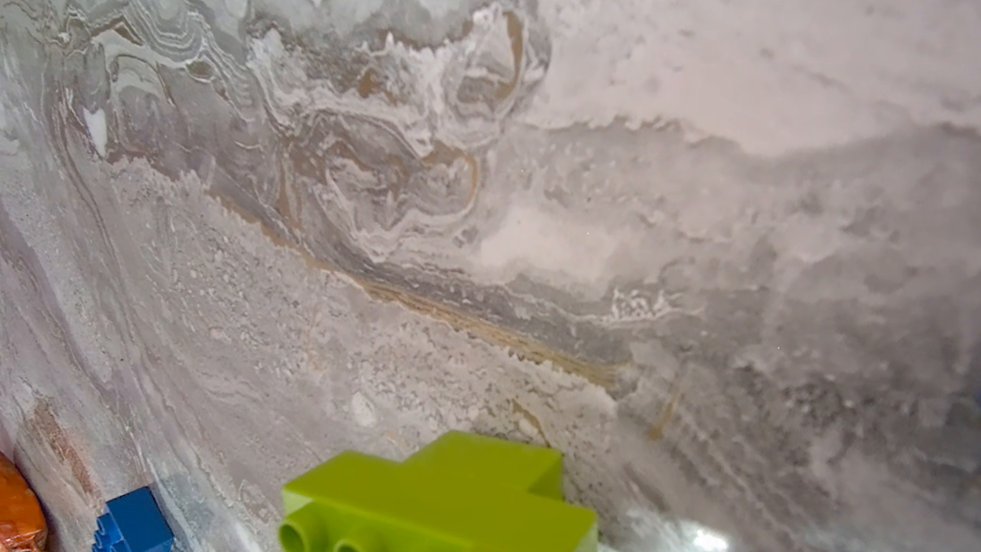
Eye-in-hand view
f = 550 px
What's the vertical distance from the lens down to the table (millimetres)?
The camera is at 99 millimeters.

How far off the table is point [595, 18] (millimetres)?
It's 0 millimeters up.

